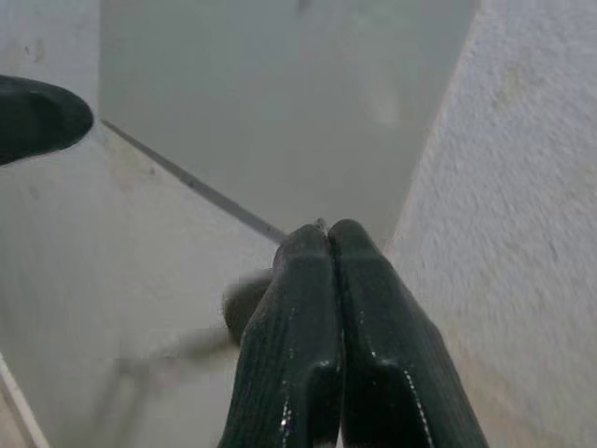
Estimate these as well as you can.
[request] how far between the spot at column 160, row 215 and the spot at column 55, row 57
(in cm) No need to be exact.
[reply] approximately 22 centimetres
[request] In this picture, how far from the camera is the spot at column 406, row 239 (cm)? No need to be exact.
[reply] approximately 16 centimetres
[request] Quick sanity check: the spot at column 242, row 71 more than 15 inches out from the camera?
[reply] no
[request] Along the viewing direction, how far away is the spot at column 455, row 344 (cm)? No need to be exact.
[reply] approximately 16 centimetres
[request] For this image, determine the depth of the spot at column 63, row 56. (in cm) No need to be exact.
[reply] approximately 35 centimetres
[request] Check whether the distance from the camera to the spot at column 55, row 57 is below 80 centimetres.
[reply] yes
